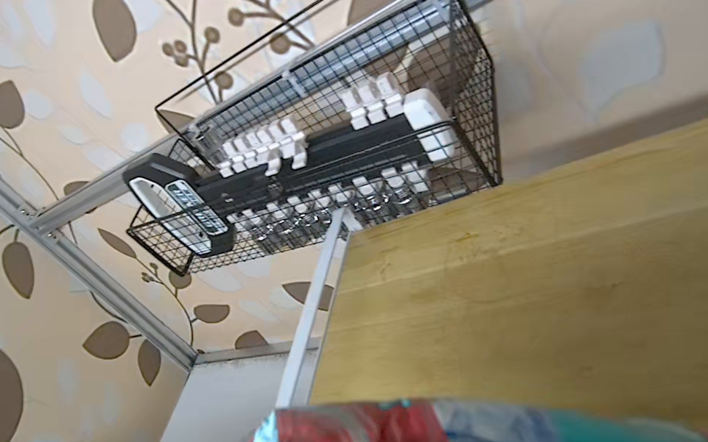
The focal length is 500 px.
Q1. Depth estimate for the point at (211, 308), please. (in centimeters) Tell me briefly.
A1. Around 93.0 cm.

Q2. What distance is there between the point at (297, 215) and the point at (74, 115) (centimeters)? Tell me briefly.
A2. 43.0 cm

Q3. how far is it the point at (29, 156) to the point at (224, 146)
(in centimeters) Tell me briefly.
A3. Around 53.1 cm.

Q4. What is the depth value of the point at (244, 295) (centimeters)? Tell me briefly.
A4. Roughly 86.6 cm.

